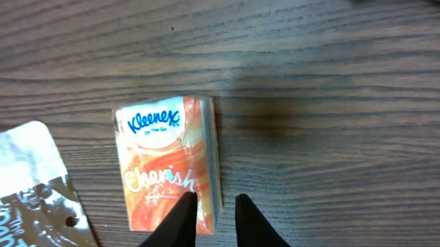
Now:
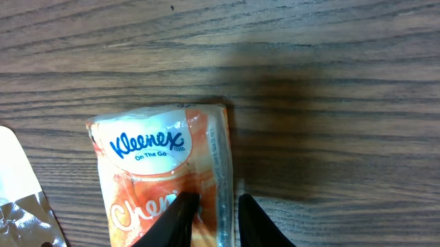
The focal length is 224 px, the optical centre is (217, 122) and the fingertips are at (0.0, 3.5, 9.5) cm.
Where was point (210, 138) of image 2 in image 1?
[202, 115]
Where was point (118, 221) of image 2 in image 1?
[130, 184]
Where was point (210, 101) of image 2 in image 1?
[201, 93]
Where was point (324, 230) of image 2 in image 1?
[289, 189]
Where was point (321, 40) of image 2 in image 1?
[276, 48]
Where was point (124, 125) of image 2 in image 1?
[139, 107]
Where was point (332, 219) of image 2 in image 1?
[295, 180]
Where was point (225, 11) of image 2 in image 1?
[209, 30]
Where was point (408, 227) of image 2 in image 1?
[347, 181]
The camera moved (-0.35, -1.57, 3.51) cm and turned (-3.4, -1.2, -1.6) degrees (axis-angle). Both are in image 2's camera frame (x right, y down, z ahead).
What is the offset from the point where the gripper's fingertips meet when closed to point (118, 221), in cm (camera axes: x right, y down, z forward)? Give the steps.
In image 1: (130, 184)
Lens distortion: small
With the camera's turn undone = (130, 184) rotated by (3.4, 1.2, 1.6) degrees = (135, 167)
Disparity in y = 167 - 221 = -54 px
Pixels from centre = 167 - 122 = 45 px
Depth = (focal length · move down - pixels from centre · move ahead) / disparity = (224 · (-1.57) - 45 · 3.51) / (-54) = (-351.68 - 157.95) / (-54) = -509.63 / (-54) = 9.4 cm
Right of the camera = (x - centre x) · depth / focal length = (118 - 217) · 9.4 / 224 = -4.2 cm
Down from the camera = (y - centre y) · depth / focal length = (221 - 122) · 9.4 / 224 = 4.2 cm
Offset = (right, down, depth) - fingertips = (-4.2, 4.2, 9.4) - (0.0, 3.5, 9.5) = (-4.2, 0.7, -0.1) cm
Between the fingers? maybe
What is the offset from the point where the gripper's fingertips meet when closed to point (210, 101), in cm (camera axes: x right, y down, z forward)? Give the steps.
In image 1: (201, 93)
Lens distortion: small
With the camera's turn undone = (201, 93) rotated by (3.4, 1.2, 1.6) degrees = (207, 79)
Disparity in y = 79 - 101 = -22 px
Pixels from centre = 79 - 122 = -43 px
Depth = (focal length · move down - pixels from centre · move ahead) / disparity = (224 · (-1.57) - (-43) · 3.51) / (-22) = (-351.68 - (-150.93)) / (-22) = -200.75 / (-22) = 9.1 cm
Right of the camera = (x - centre x) · depth / focal length = (210 - 217) · 9.1 / 224 = -0.3 cm
Down from the camera = (y - centre y) · depth / focal length = (101 - 122) · 9.1 / 224 = -0.9 cm
Offset = (right, down, depth) - fingertips = (-0.3, -0.9, 9.1) - (0.0, 3.5, 9.5) = (-0.3, -4.4, -0.4) cm
Between the fingers? no
